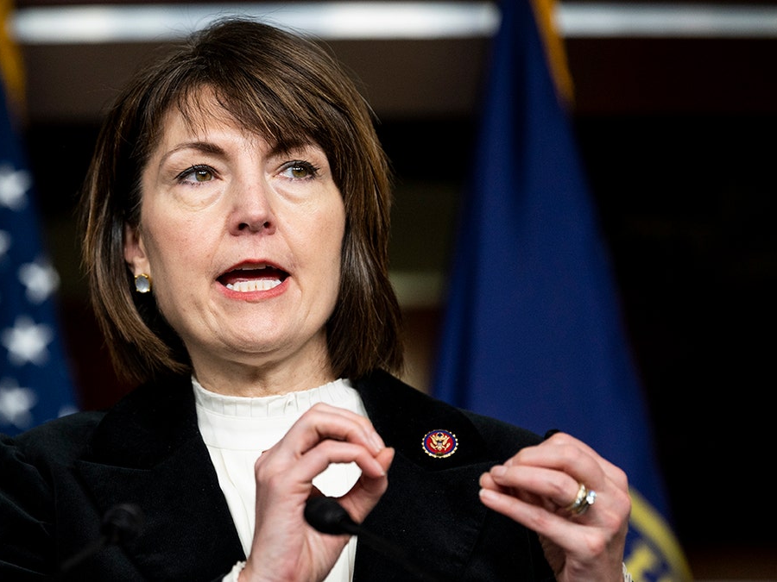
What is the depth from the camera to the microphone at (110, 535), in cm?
176.7
